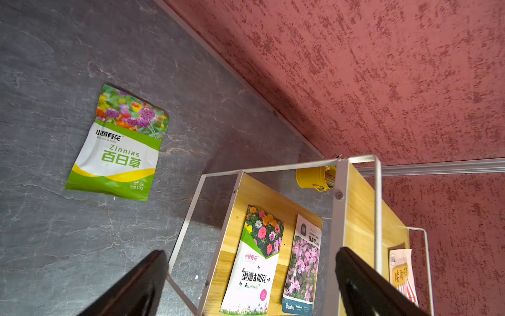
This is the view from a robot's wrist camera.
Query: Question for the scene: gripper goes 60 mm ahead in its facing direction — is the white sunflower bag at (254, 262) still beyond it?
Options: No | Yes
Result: Yes
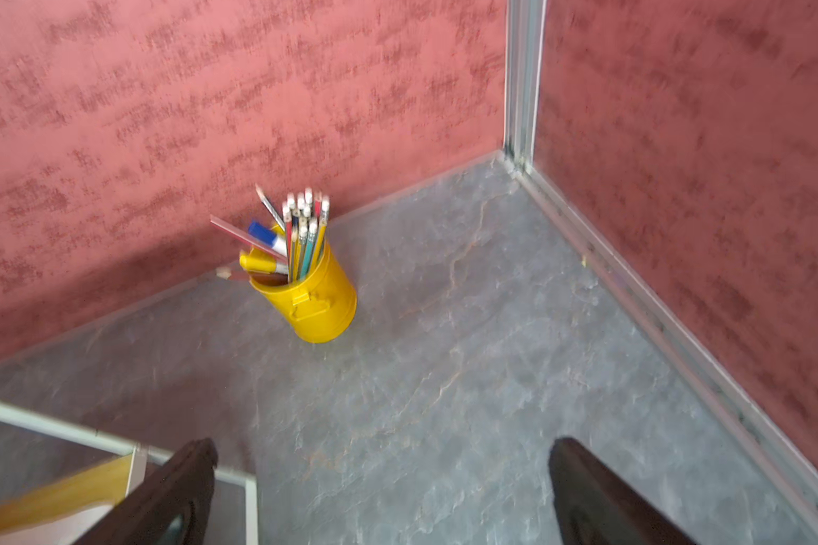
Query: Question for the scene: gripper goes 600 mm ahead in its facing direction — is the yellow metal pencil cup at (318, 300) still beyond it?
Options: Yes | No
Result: No
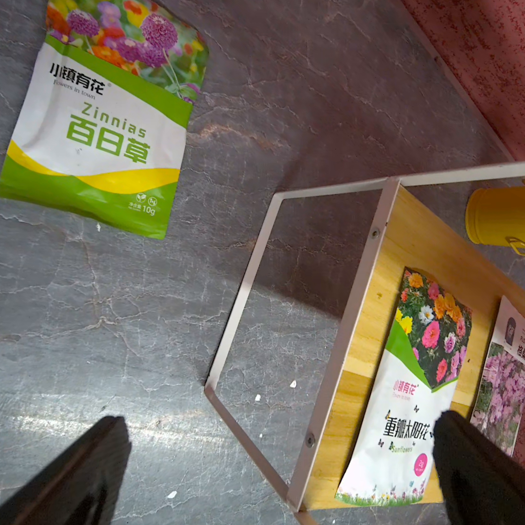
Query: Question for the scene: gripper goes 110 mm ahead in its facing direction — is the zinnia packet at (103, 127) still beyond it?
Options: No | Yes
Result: Yes
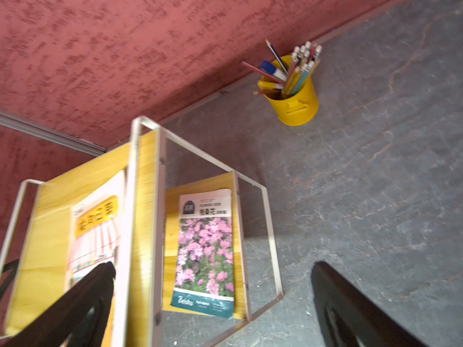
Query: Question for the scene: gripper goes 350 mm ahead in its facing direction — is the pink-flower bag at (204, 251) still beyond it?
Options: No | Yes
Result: No
